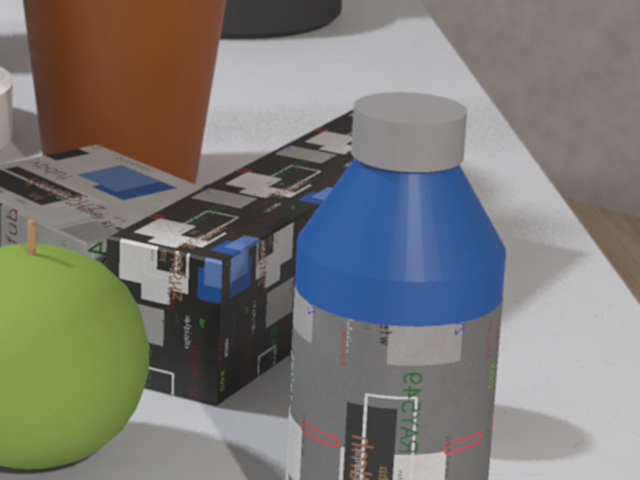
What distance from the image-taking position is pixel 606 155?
361.8 cm

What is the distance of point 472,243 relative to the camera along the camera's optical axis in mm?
584

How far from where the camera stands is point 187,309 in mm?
703

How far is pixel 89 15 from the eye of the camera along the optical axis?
0.858 metres

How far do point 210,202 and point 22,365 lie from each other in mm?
139

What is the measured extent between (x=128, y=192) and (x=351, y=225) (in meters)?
0.245

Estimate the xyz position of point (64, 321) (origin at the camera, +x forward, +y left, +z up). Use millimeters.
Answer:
(629, 72, -23)

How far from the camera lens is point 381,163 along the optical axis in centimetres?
58.0

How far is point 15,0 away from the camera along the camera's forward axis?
1.206 metres

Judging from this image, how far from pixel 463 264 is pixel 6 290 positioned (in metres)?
0.137

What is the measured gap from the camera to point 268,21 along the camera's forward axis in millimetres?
1146

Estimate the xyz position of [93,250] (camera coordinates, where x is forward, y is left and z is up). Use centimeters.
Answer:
(76.3, 7.8, -0.4)

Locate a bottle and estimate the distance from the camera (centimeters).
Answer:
(397,307), 57.7 centimeters

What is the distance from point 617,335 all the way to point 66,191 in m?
0.205

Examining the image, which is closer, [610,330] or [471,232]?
[471,232]

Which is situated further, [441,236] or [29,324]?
[29,324]

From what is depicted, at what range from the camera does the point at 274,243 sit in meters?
0.723

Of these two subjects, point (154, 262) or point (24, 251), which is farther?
point (154, 262)
